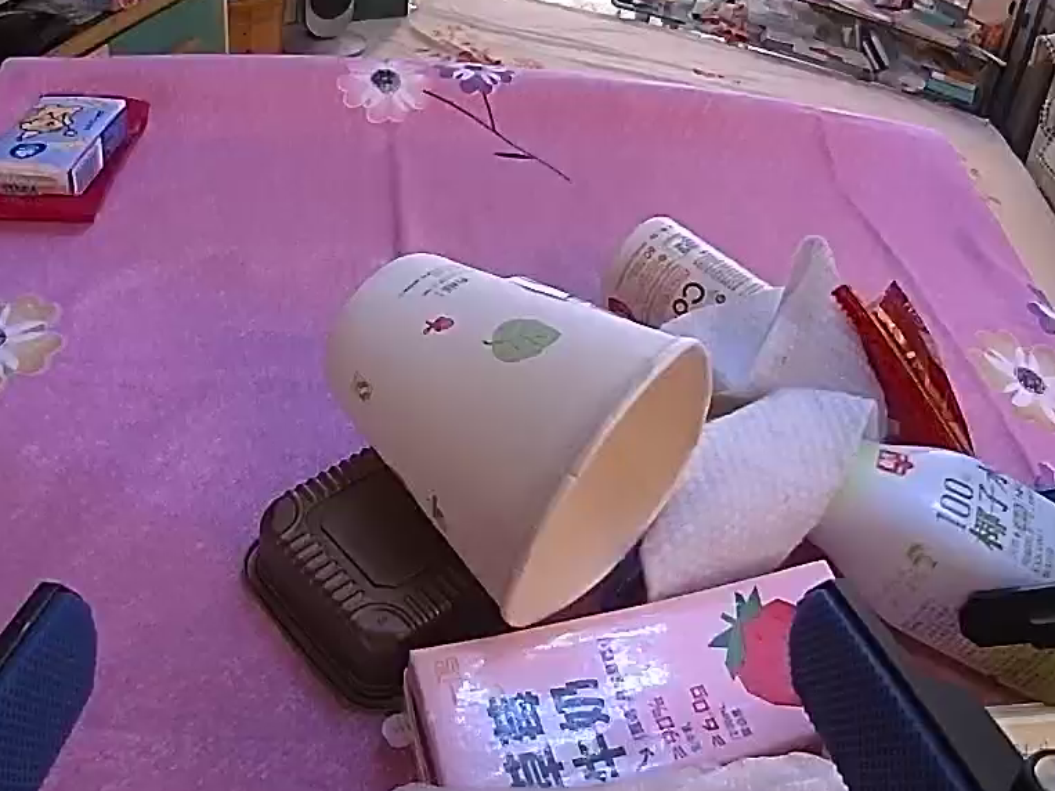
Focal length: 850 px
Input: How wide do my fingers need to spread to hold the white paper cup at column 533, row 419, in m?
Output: 0.066
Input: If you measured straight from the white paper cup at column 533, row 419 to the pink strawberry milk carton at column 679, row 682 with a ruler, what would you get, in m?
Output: 0.074
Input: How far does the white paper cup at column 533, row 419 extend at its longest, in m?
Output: 0.094
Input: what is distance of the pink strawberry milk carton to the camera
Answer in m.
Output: 0.187
